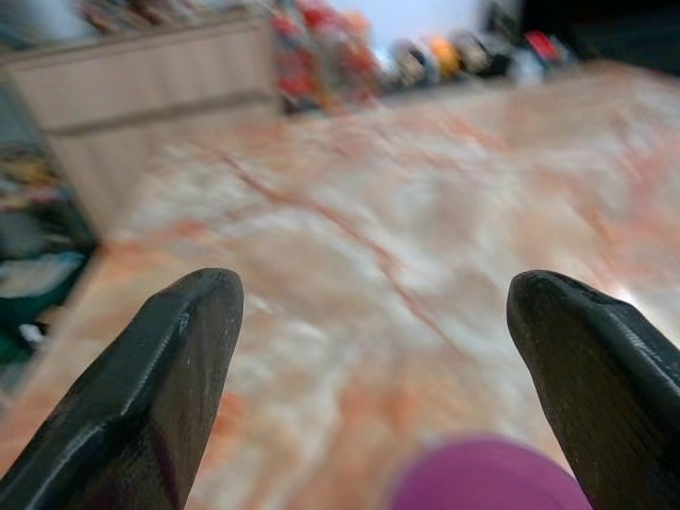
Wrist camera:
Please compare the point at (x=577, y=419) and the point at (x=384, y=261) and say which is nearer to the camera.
the point at (x=577, y=419)
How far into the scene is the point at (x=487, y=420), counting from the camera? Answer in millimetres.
261 mm
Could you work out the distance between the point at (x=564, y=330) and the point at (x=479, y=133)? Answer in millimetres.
674 mm
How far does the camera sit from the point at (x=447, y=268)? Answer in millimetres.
394 mm
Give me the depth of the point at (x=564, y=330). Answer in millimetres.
79 mm
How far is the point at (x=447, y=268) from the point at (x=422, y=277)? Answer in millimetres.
27 mm
